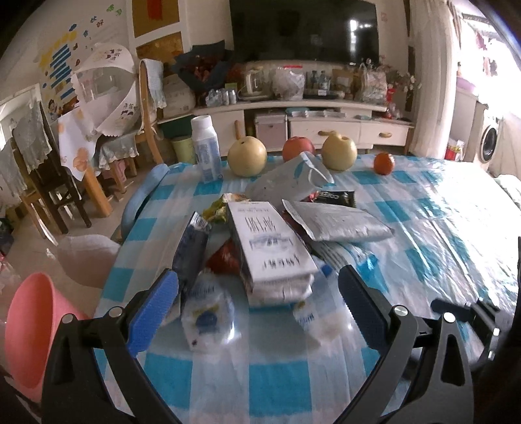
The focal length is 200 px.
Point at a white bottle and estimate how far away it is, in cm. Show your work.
Location: (205, 148)
Edges: (194, 151), (218, 145)
Size in pixels = sqrt((218 - 194)**2 + (151 - 145)**2) = 25 px
True size ~ 4.6 cm
Depth = focal length * true size / size in pixels = 200 * 4.6 / 25 = 36.8 cm
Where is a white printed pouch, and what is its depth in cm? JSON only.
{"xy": [209, 316], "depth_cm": 17.7}
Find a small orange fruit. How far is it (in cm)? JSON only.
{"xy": [383, 163], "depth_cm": 37.1}
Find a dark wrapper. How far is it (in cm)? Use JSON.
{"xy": [190, 251], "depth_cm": 21.1}
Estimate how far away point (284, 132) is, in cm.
127.7
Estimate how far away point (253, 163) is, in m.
0.380
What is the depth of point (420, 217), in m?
0.271
